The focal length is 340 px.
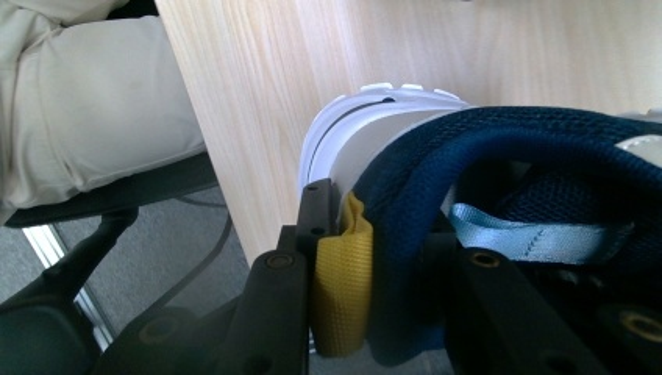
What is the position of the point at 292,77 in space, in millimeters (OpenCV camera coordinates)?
(-32, -93, 288)

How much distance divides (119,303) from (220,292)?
35.3 centimetres

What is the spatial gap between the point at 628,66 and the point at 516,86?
93 mm

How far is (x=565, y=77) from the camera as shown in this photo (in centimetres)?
28.7

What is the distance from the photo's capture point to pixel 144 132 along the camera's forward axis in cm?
38.3

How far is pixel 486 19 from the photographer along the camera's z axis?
0.27 meters

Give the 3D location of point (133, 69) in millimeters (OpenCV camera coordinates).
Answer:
(-213, -127, 364)

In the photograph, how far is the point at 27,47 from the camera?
0.36 m

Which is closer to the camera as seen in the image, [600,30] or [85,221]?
[600,30]

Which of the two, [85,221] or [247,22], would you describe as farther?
[85,221]

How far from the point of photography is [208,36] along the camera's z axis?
278mm

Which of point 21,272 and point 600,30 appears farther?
point 21,272

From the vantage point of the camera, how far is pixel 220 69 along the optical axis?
286mm

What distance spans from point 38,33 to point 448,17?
43.1 centimetres

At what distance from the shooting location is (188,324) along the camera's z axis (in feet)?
0.20

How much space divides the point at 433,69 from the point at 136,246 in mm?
1063

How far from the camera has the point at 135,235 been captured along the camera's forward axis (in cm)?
103.3
